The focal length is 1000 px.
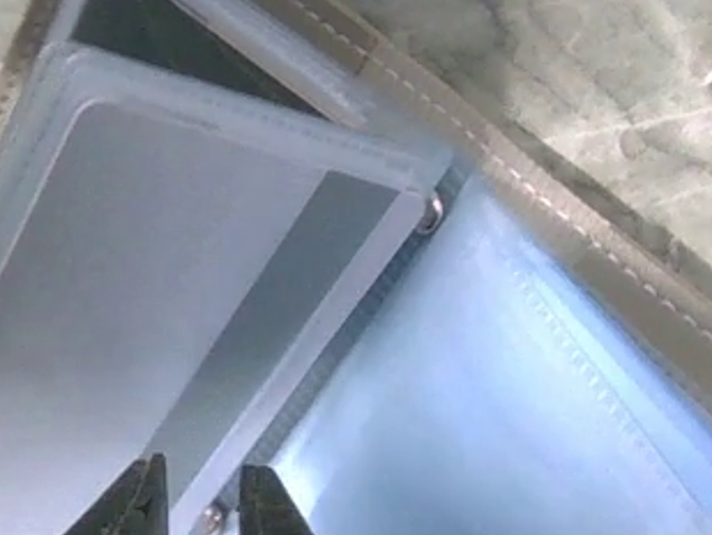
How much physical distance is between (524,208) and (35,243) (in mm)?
67

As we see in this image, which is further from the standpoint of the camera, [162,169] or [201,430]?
[201,430]

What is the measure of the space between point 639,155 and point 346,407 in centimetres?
5.4

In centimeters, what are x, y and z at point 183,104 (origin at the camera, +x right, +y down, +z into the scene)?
(-2.0, -1.9, 11.6)

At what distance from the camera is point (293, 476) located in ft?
0.509

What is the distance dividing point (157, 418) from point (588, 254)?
66 mm

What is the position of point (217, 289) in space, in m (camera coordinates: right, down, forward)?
(-0.019, 0.003, 0.136)

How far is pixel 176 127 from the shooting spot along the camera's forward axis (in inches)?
4.60

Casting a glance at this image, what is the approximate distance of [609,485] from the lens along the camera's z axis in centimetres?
11.9

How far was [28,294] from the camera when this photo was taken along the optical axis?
0.401ft

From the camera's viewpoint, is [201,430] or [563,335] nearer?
[563,335]

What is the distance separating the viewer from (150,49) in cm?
15.3

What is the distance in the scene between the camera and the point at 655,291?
141 millimetres

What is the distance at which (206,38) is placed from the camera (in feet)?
0.492

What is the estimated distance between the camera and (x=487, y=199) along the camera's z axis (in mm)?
145

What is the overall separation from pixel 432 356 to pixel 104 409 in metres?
0.047

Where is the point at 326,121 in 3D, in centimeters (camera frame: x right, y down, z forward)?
(-0.4, -1.9, 13.3)

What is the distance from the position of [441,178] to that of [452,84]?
0.047 ft

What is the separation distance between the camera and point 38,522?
0.493 feet

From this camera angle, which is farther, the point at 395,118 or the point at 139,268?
the point at 395,118
